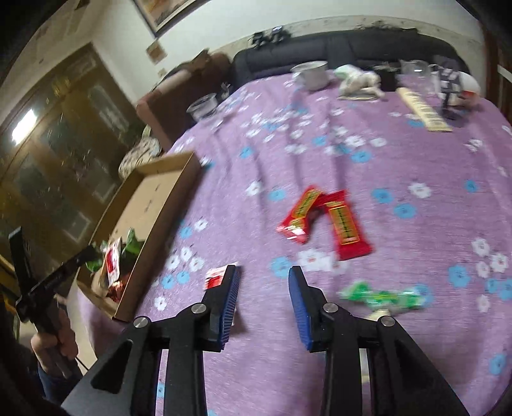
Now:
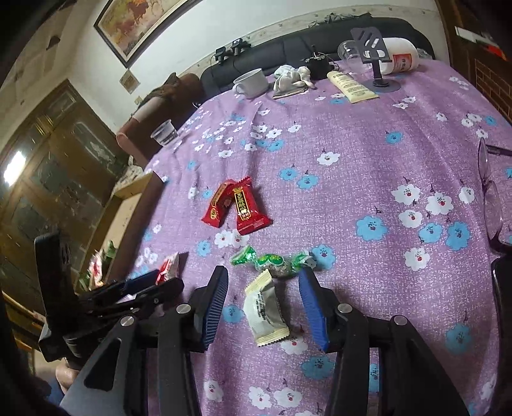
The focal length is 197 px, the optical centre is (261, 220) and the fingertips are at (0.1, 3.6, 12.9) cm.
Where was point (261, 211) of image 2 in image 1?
[360, 235]
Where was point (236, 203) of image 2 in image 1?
[333, 220]
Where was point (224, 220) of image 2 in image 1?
[309, 236]
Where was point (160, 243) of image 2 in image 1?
[208, 246]
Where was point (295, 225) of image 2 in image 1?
[397, 258]
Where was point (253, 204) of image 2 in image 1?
[354, 225]
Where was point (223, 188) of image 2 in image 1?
[313, 198]
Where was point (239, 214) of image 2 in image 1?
[342, 237]
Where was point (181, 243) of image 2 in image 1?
[244, 253]
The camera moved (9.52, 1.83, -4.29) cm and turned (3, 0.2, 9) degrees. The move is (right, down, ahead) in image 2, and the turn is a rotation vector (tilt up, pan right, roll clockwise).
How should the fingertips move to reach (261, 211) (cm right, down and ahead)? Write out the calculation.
Same point in image 1: (360, 235)
Lens distortion: too large to triangulate
Depth ≈ 21.5 cm
Right of the camera = (x - centre x) × depth / focal length = (261 - 261) × 21.5 / 197 = 0.0 cm
Down from the camera = (y - centre y) × depth / focal length = (211 - 220) × 21.5 / 197 = -1.0 cm
From the fingertips = (right, down, depth) - fingertips = (0.0, -1.0, 21.5) - (0.1, 3.6, 12.9) = (-0.1, -4.6, 8.6) cm
Would the fingertips close on that exact spot? no
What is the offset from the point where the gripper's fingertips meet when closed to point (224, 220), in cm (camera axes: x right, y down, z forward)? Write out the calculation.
Same point in image 1: (309, 236)
Lens distortion: small
With the camera's turn undone = (309, 236) rotated by (-3, -0.2, -9) degrees = (311, 239)
Parallax in x = 311 - 224 = 87 px
Pixels from centre = 311 - 261 = 50 px
Depth = (focal length × move right - pixels from centre × move ahead) / parallax = (197 × 9.52 - 50 × (-4.29)) / 87 = (1875.44 - (-214.5)) / 87 = 2089.94 / 87 = 24.0 cm
Right of the camera = (x - centre x) × depth / focal length = (224 - 261) × 24.0 / 197 = -4.5 cm
Down from the camera = (y - centre y) × depth / focal length = (220 - 220) × 24.0 / 197 = 0.0 cm
From the fingertips = (right, down, depth) - fingertips = (-4.5, 0.0, 24.0) - (0.1, 3.6, 12.9) = (-4.6, -3.6, 11.1) cm
Would the fingertips close on that exact spot? no
